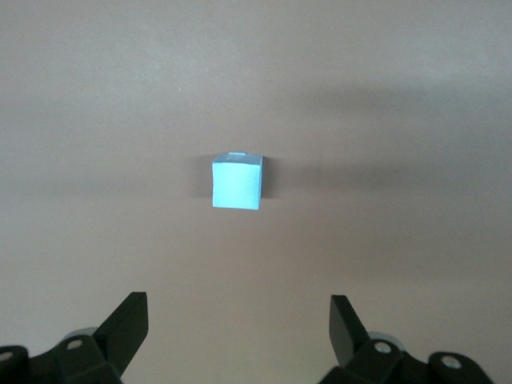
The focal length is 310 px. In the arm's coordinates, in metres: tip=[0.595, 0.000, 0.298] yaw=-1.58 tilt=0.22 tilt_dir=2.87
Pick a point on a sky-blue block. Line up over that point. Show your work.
Sky-blue block: at (237, 170)
Spot straight below the gripper: (261, 188)
Offset right in the image ≈ -0.029 m
Offset up in the image ≈ 0.025 m
Image right, in the arm's axes = (cos(yaw), sin(yaw)) = (cos(-1.58), sin(-1.58)) = (-0.009, -1.000)
Image up, in the arm's axes = (-sin(yaw), cos(yaw)) = (1.000, -0.009)
Move = offset right × image right + offset up × image up = -0.029 × (-0.009, -1.000) + 0.025 × (1.000, -0.009) = (0.025, 0.029) m
New position = tip + move = (0.595, 0.000) + (0.025, 0.029) = (0.620, 0.029) m
Length of the move = √(0.025² + 0.029²) = 0.038 m
Lined up before moving (within 0.02 m)? 0.038 ≥ 0.02, so no
